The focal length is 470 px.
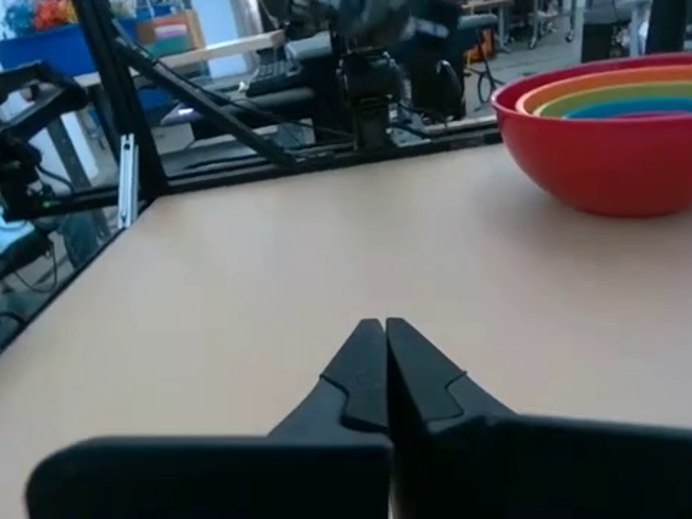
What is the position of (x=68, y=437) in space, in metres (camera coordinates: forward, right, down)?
(0.316, -0.196, 0.126)

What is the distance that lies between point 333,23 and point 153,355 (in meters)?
0.405

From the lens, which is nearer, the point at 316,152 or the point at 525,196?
the point at 525,196

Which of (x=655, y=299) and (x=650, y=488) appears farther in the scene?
(x=655, y=299)

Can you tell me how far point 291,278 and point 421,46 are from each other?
0.316 metres

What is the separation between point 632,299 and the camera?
35.9 cm

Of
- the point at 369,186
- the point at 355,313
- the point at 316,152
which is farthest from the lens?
the point at 316,152

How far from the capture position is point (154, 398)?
0.339 m

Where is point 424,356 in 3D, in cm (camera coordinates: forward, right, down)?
(8.3, 1.4, 1.7)

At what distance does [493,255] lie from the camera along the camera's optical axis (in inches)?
17.43

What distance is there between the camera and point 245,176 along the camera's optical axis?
0.754 metres

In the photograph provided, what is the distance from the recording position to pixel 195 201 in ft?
2.354

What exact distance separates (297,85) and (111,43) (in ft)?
1.418

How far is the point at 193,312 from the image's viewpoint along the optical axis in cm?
43.6

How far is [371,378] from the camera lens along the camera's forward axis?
7.4 centimetres

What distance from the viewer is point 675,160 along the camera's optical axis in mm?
389

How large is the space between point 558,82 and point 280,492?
2.057ft

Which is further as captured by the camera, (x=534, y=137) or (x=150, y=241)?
(x=150, y=241)

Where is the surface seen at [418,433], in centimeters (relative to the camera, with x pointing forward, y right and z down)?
(7.0, 1.1, 2.6)

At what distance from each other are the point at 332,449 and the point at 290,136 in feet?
2.675

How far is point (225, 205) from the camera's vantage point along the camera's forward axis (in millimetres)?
675

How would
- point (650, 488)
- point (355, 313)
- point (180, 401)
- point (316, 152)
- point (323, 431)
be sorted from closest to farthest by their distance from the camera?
point (650, 488)
point (323, 431)
point (180, 401)
point (355, 313)
point (316, 152)

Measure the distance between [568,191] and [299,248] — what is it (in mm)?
277
